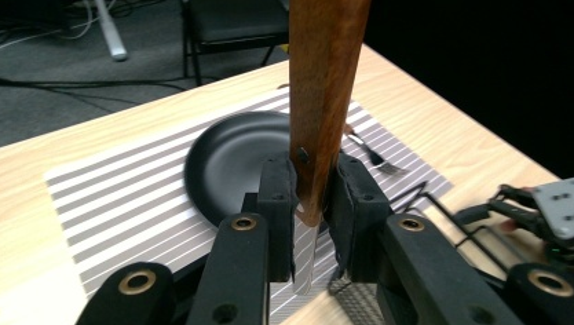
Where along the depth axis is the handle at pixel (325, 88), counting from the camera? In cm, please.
Looks like 6.9 centimetres.
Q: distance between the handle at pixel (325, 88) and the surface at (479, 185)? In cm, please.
Estimated: 45.3 centimetres.
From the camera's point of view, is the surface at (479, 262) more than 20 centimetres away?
Yes
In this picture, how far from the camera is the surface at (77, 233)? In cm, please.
About 32.1 centimetres.
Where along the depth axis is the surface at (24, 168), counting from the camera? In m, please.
0.364 metres or so.
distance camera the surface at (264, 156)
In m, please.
Roughly 0.407 metres from the viewpoint.
